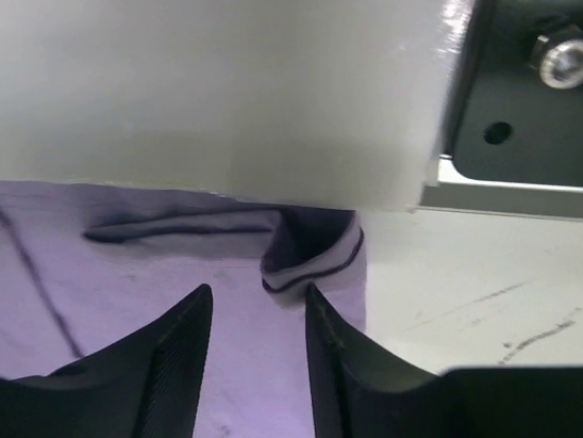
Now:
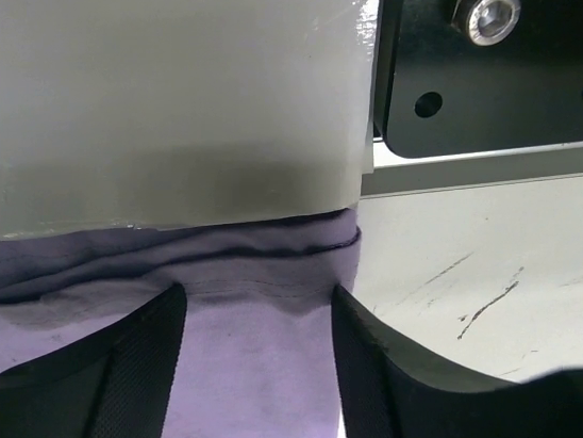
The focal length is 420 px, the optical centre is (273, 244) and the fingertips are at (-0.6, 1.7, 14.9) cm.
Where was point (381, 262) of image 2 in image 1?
[432, 272]
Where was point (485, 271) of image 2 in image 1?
[538, 303]
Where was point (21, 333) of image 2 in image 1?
[105, 268]
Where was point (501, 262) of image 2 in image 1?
[557, 298]
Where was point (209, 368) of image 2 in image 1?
[254, 333]
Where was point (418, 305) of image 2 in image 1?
[462, 321]
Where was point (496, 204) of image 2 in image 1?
[558, 238]
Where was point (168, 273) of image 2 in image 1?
[233, 240]
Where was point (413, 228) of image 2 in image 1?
[468, 246]
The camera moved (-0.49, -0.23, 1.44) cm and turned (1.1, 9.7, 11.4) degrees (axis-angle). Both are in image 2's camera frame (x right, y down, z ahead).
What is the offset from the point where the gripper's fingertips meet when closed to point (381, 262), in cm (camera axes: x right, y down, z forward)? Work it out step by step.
Same point in image 1: (432, 272)
Lens distortion: small
Corrected for the turn = (432, 272) rotated by (-1.1, -9.7, -11.4) degrees = (358, 255)
Shift in x = 358 - 381 = -23 px
Pixels from centre = 358 - 273 = 85 px
Depth = (focal length · move right - pixels from centre · move ahead) / shift = (420 · (-0.49) - 85 · 1.44) / (-23) = (-205.8 - 122.4) / (-23) = -328.2 / (-23) = 14.3 cm
Right of the camera = (x - centre x) · depth / focal length = (381 - 273) · 14.3 / 420 = 3.7 cm
Down from the camera = (y - centre y) · depth / focal length = (262 - 244) · 14.3 / 420 = 0.6 cm
Offset = (right, down, depth) - fingertips = (3.7, 0.6, 14.3) - (-0.6, 1.7, 14.9) = (4.3, -1.1, -0.6) cm
Between the fingers? maybe
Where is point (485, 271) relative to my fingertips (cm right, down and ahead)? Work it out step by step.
Same point in image 1: (538, 303)
Lens distortion: small
Corrected for the turn = (538, 303) rotated by (-1.1, -9.7, -11.4) degrees = (455, 263)
Shift in x = 455 - 485 = -30 px
Pixels from centre = 455 - 273 = 182 px
Depth = (focal length · move right - pixels from centre · move ahead) / shift = (420 · (-0.49) - 182 · 1.44) / (-30) = (-205.8 - 262.08) / (-30) = -467.88 / (-30) = 15.6 cm
Right of the camera = (x - centre x) · depth / focal length = (485 - 273) · 15.6 / 420 = 7.9 cm
Down from the camera = (y - centre y) · depth / focal length = (271 - 244) · 15.6 / 420 = 1.0 cm
Offset = (right, down, depth) - fingertips = (7.9, 1.0, 15.6) - (-0.6, 1.7, 14.9) = (8.5, -0.7, 0.7) cm
Between the fingers? no
